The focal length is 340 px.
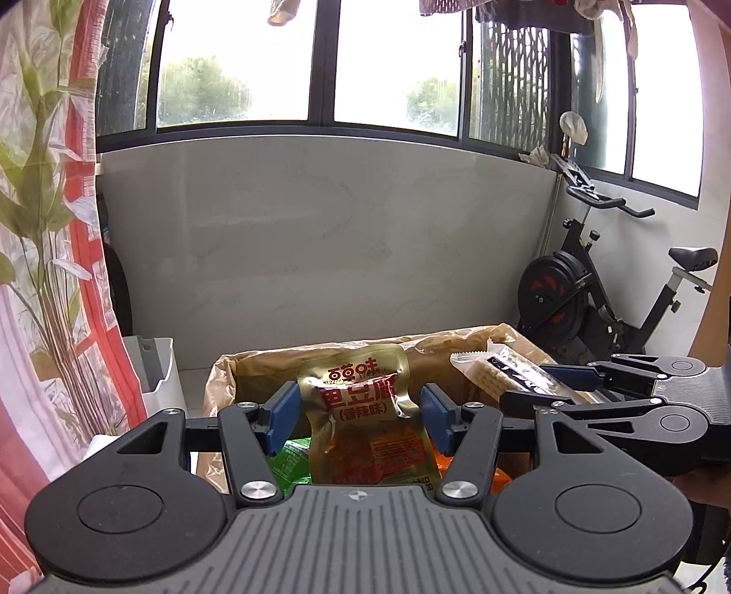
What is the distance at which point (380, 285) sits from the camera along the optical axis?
1571 mm

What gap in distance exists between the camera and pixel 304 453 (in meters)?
0.226

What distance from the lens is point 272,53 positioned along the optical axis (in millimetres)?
1113

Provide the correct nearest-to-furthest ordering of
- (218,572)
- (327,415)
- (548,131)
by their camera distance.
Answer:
(218,572) → (327,415) → (548,131)

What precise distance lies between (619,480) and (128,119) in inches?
63.85

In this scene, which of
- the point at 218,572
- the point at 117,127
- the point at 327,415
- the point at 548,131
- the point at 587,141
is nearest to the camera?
the point at 218,572

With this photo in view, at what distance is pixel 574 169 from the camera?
4.294 ft

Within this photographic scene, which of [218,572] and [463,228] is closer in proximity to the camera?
[218,572]

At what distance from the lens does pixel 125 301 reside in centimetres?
105.6

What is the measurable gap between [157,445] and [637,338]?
1.568 metres

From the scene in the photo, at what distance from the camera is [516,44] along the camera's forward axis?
1444 mm

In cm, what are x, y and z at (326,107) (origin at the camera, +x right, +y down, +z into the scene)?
(-13.8, -86.6, 128.8)

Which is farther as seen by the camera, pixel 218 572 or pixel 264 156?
pixel 264 156

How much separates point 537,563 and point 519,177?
6.187 feet

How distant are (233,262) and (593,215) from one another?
1739mm

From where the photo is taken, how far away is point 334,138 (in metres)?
1.223

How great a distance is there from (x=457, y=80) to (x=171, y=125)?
53.88 inches

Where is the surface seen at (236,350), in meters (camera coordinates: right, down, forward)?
(-0.543, 0.185, 1.450)

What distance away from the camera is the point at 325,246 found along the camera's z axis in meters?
1.401

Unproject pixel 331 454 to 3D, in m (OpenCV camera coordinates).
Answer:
(-0.011, 0.061, 0.134)

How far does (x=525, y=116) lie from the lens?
1.648m

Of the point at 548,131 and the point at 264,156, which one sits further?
the point at 548,131

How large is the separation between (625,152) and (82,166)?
221.7 cm
